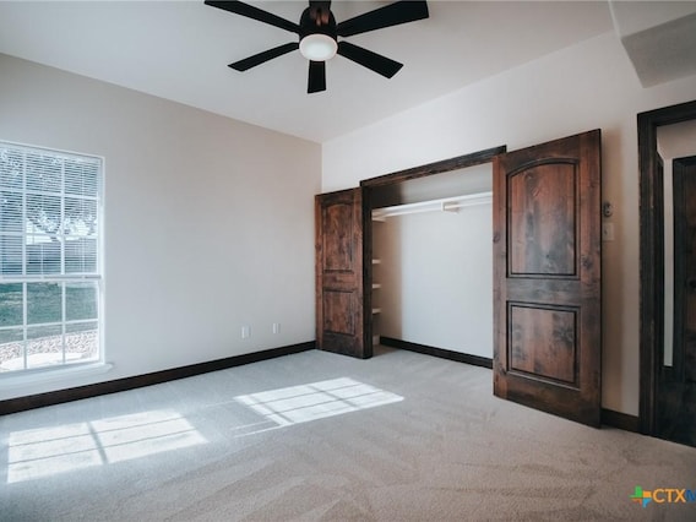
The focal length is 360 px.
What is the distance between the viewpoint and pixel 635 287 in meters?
2.58

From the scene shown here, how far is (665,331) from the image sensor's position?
3837 mm

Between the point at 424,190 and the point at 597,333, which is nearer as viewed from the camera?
the point at 597,333

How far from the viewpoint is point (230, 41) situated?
8.90 ft

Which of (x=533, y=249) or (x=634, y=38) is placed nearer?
(x=634, y=38)

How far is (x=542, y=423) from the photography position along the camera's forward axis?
2.68 metres

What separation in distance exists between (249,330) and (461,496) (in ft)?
10.2

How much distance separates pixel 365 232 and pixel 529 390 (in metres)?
2.45

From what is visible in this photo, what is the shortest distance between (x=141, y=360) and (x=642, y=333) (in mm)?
4258

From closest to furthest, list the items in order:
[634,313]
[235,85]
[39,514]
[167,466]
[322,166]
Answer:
[39,514] < [167,466] < [634,313] < [235,85] < [322,166]

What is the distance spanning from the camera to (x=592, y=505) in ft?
5.83

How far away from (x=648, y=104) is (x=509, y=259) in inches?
55.7

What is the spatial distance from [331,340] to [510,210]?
2.79 m

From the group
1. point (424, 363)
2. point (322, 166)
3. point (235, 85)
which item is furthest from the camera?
point (322, 166)

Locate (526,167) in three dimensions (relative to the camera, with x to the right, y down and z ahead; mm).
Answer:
(1478, -778, 2985)

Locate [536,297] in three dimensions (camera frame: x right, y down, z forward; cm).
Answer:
(153, 29, 293)

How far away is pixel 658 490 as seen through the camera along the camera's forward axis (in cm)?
190

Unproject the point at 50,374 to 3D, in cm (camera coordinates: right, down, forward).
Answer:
(-256, 98, 304)

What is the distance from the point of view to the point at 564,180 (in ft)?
9.10

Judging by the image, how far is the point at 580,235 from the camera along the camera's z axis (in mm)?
2682

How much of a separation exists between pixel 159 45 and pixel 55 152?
1380 millimetres

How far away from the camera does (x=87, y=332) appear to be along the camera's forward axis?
3.30 meters

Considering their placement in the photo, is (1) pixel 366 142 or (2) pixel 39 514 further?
(1) pixel 366 142
